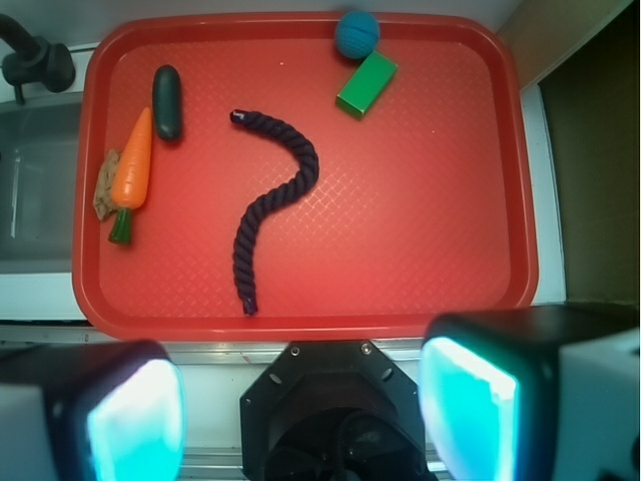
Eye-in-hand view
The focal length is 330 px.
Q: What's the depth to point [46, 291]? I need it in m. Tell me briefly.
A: Seen from the camera, point [46, 291] lies at a depth of 0.296 m.
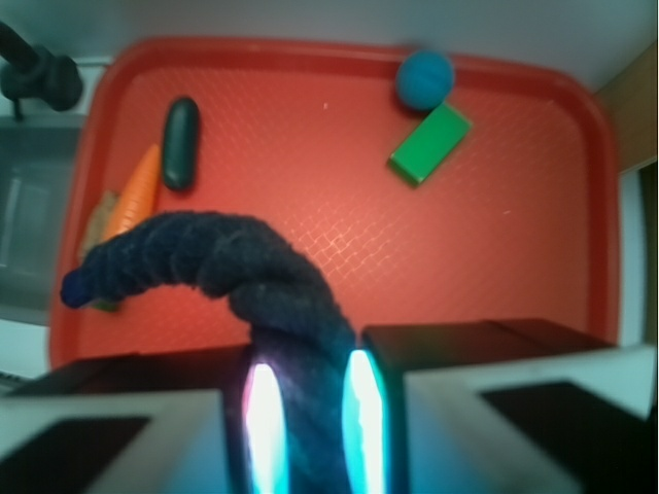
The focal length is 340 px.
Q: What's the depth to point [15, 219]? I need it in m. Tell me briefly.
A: Seen from the camera, point [15, 219] lies at a depth of 0.265 m.
